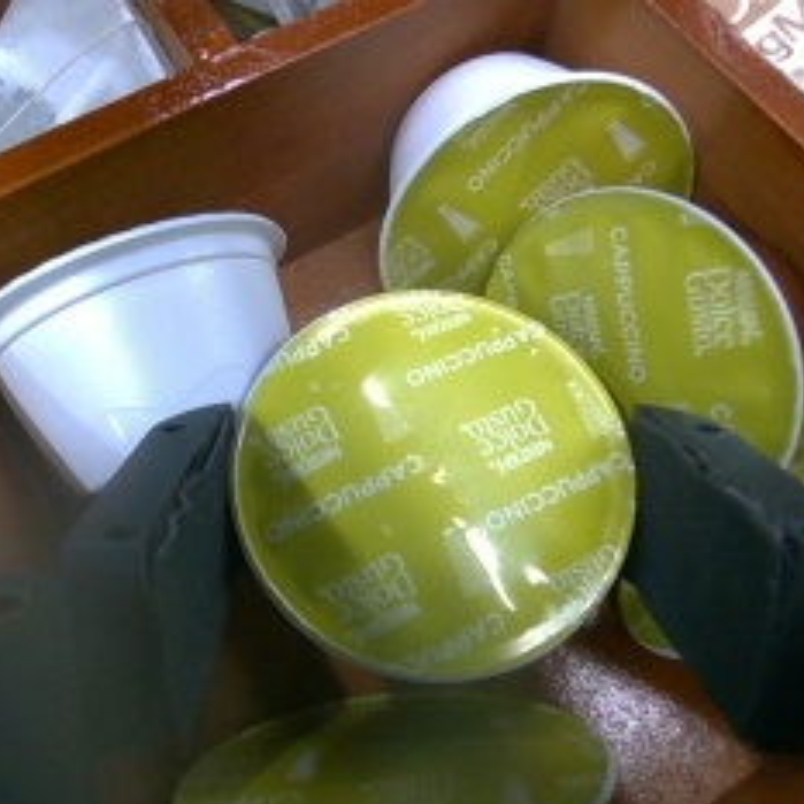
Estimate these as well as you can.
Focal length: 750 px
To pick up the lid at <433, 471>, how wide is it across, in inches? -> Close to 1.8 in.
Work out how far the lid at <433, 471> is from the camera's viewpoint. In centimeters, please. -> Its depth is about 8.2 cm.
